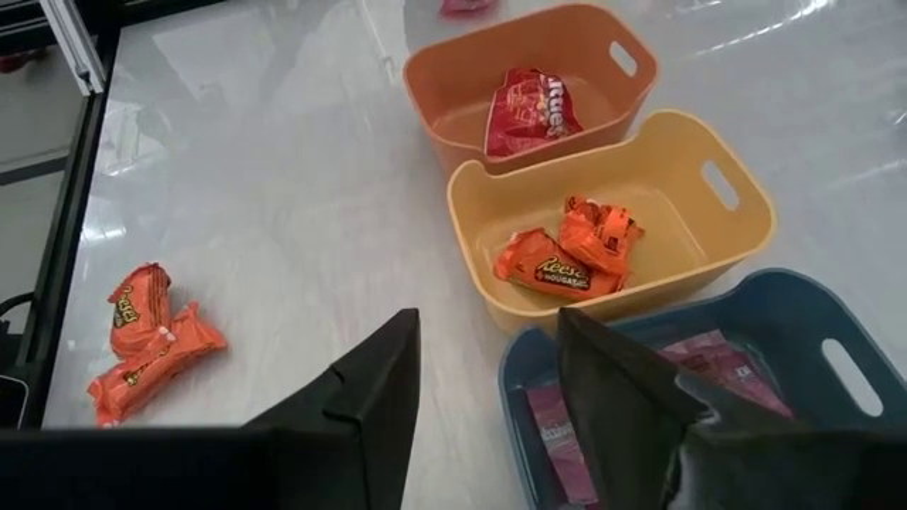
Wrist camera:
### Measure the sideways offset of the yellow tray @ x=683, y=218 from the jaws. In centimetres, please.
right: 13.4 cm

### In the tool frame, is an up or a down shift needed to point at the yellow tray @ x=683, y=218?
down

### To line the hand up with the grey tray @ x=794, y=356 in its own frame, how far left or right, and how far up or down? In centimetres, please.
right: 15.7 cm / down: 6.9 cm

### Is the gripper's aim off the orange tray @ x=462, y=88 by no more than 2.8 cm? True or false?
false

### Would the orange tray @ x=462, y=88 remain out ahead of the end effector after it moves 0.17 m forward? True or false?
true

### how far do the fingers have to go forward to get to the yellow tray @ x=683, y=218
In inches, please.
7.1 in

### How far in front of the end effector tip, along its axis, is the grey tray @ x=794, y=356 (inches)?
3.8 in

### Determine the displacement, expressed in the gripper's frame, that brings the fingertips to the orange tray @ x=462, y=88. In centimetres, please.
left: 0.3 cm / up: 5.1 cm / forward: 27.9 cm

